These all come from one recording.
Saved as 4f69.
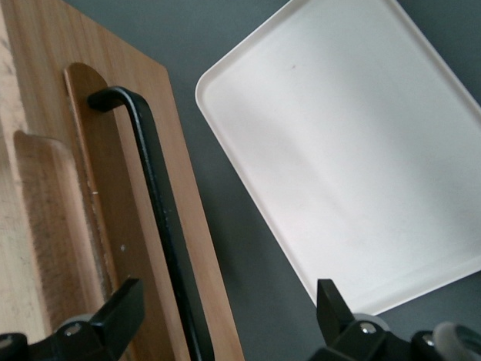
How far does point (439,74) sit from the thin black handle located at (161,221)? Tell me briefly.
My estimate is 35.3 cm.
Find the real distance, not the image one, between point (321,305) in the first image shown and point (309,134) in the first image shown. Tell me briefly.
Just about 28.8 cm.
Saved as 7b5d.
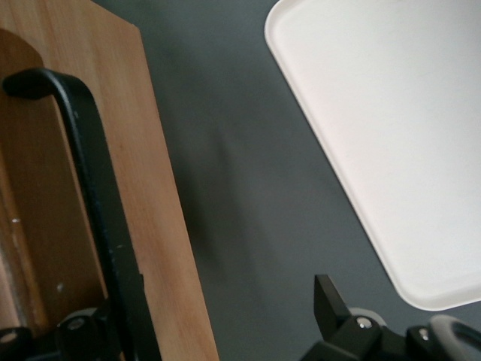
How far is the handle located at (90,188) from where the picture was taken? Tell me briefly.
Looks like 10.3 cm.
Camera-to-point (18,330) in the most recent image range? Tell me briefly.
Roughly 9.3 cm.
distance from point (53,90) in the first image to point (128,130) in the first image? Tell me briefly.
Straight line: 5.3 cm.
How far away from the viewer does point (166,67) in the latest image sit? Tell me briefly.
39.4 cm from the camera.
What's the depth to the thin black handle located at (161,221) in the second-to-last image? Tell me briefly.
That's 16.5 cm.
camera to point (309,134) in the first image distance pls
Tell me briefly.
Looks like 38.7 cm.
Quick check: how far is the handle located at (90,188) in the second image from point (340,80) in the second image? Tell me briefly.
About 30.3 cm.
